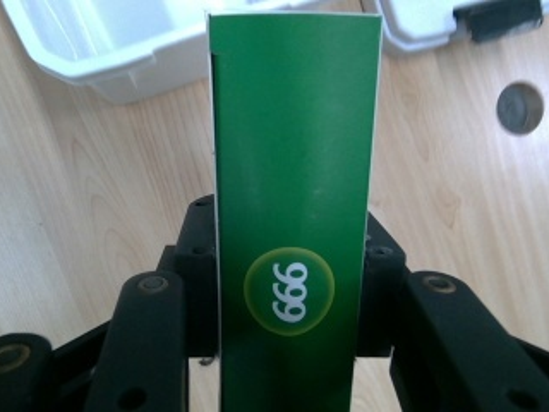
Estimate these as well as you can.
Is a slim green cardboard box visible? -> yep
